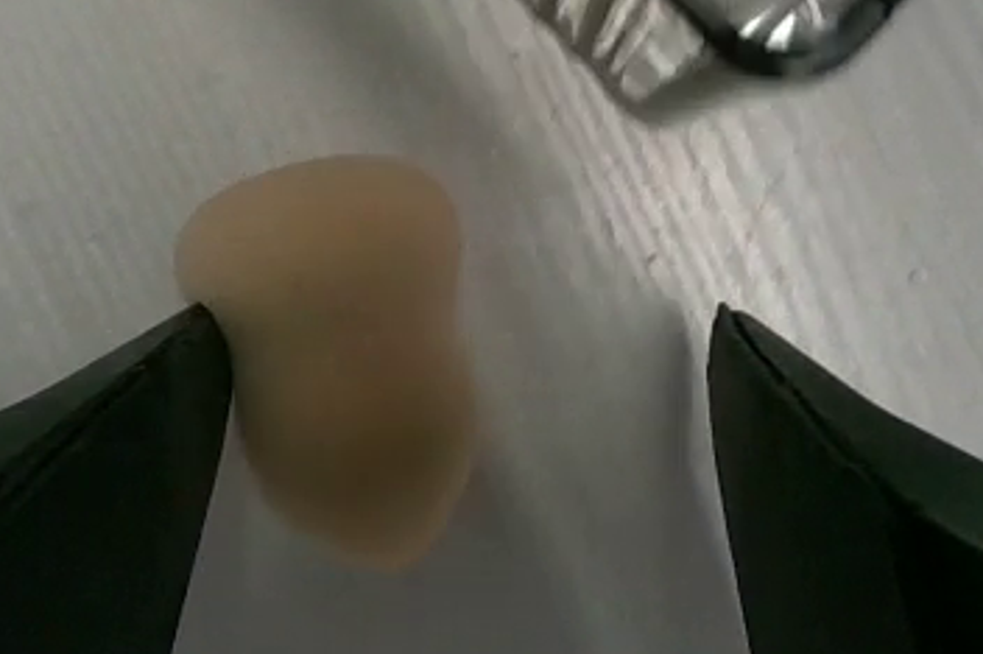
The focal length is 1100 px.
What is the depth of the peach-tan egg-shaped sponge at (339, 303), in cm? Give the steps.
Actual span ≈ 6.0 cm
Endpoints: (286, 167), (432, 539)
Span in the image = sqrt((432 - 286)^2 + (539 - 167)^2) = 400 px
Distance from the camera = focal length * actual span / span in the image = 1100 * 6.0 / 400 = 16.5 cm
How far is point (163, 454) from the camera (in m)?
0.119
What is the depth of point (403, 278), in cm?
16.0
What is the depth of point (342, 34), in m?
0.167
